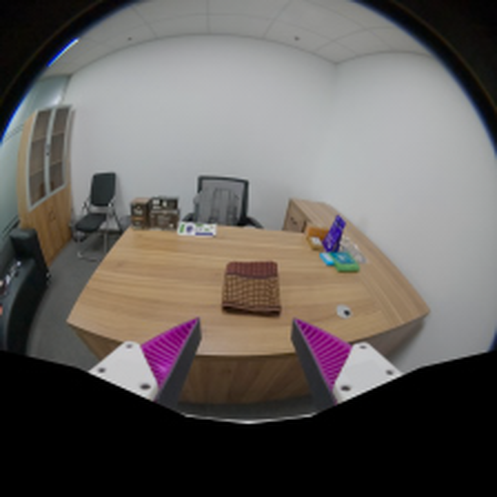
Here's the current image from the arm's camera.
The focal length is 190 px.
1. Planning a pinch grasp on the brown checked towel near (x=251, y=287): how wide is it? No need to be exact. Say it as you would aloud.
seventeen centimetres
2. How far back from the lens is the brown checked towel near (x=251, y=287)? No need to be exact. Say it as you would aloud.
sixty-two centimetres
